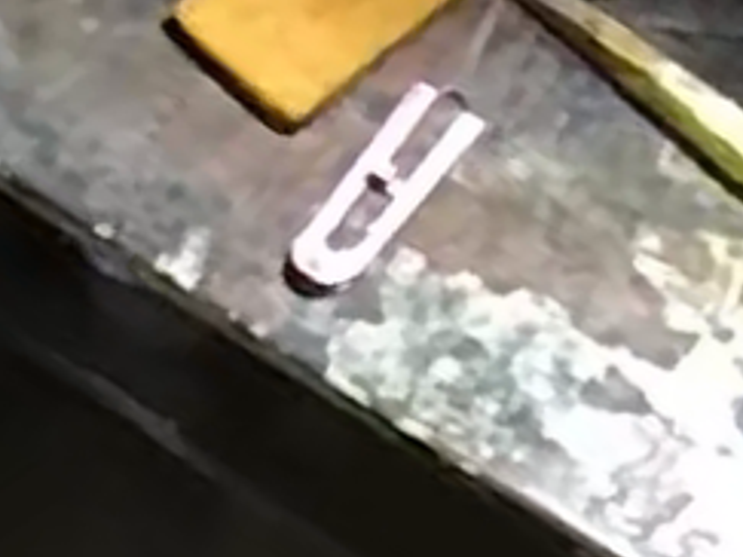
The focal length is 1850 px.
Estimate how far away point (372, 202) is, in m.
0.496
